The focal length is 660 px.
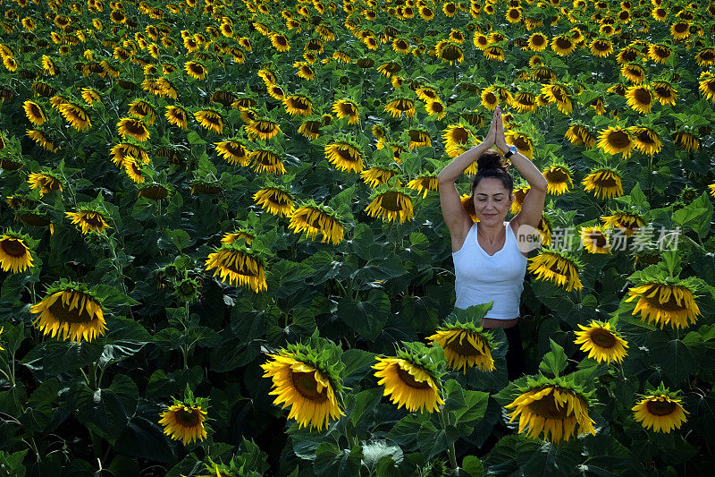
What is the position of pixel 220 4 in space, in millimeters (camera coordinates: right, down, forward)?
(-2156, -3666, 10305)

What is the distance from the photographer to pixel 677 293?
256cm

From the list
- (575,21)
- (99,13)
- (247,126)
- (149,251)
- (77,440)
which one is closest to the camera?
(77,440)

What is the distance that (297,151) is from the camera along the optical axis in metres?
4.91

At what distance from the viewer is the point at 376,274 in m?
3.28

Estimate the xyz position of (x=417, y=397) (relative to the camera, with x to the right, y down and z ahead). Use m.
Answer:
(0.20, 0.53, 2.19)

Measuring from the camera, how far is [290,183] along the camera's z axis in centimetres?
420

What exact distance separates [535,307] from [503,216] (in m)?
0.61

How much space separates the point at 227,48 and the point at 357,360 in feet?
20.1

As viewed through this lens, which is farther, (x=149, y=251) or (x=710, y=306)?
(x=149, y=251)

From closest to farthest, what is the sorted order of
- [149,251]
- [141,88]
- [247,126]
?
1. [149,251]
2. [247,126]
3. [141,88]

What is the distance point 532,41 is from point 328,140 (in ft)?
13.2

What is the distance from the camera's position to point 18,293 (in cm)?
331

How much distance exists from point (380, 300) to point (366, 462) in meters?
1.12

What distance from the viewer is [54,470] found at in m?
2.86

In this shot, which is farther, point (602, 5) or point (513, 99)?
point (602, 5)

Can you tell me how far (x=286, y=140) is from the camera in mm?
5203

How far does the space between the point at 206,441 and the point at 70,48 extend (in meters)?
6.29

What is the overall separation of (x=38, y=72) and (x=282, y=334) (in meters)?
5.15

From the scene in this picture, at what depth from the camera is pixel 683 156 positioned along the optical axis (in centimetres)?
469

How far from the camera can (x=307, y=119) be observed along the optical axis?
16.3ft

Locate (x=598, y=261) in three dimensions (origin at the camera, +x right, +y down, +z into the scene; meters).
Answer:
(1.21, 0.12, 3.30)
